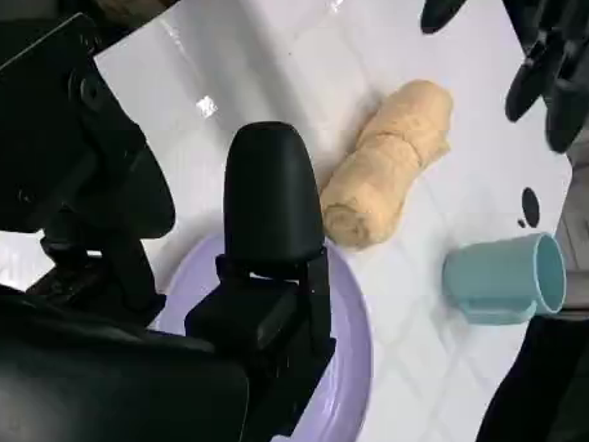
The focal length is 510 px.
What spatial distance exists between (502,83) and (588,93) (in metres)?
0.54

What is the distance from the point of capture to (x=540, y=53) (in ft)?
1.08

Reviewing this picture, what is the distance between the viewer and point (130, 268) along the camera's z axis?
0.12 m

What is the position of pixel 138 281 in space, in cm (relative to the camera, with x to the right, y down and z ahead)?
(-3.8, 1.5, 11.9)

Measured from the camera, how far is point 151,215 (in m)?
0.12

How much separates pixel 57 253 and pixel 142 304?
2.4 cm

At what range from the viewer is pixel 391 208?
44.8cm

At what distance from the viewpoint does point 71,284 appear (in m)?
0.11

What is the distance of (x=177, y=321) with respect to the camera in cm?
33.5

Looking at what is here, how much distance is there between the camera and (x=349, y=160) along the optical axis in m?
0.47

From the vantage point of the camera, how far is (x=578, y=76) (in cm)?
31.1

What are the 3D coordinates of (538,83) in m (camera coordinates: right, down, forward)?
(0.153, -0.087, 0.338)

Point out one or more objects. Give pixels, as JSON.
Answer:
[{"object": "towel", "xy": [388, 164]}, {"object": "plate", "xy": [337, 371]}, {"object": "mug", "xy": [504, 280]}]
